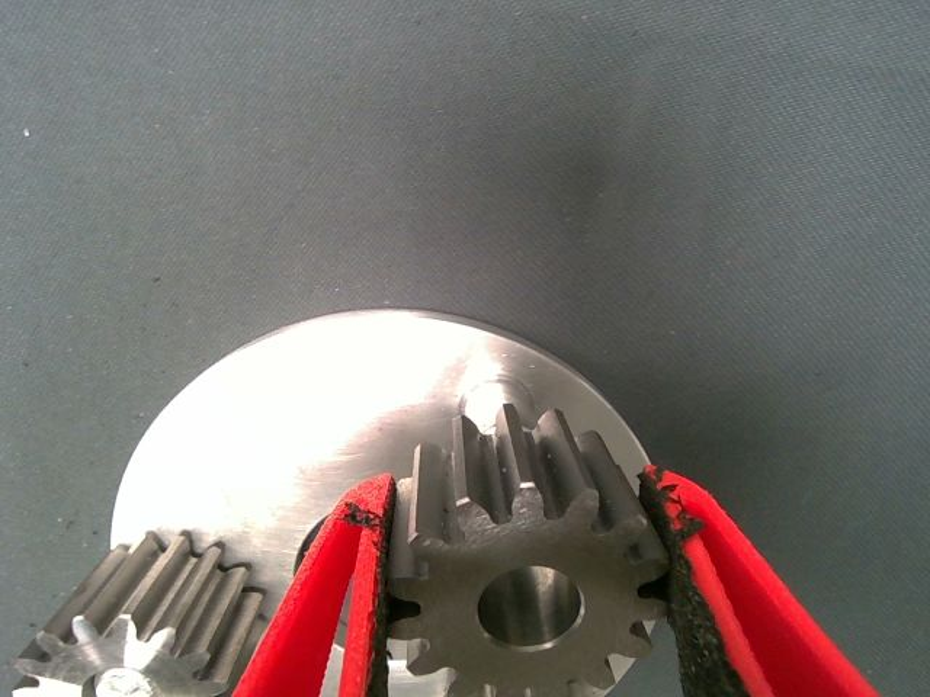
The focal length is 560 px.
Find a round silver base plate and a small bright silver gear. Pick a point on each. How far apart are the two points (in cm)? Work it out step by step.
Round silver base plate: pixel (324, 405), depth ≈ 12.8 cm
Small bright silver gear: pixel (528, 548), depth ≈ 7.6 cm
Offset across the image ≈ 4.4 cm
Depth offset = 12.8 − 7.6 = 5.2 cm
Total distance = √(offset across the image² + depth offset²) = √(4.4² + 5.2²) = 6.8 cm
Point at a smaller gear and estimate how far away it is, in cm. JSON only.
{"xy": [111, 664], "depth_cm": 11.3}
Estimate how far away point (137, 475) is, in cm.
13.0
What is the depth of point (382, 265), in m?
0.125
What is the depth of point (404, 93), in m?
0.116
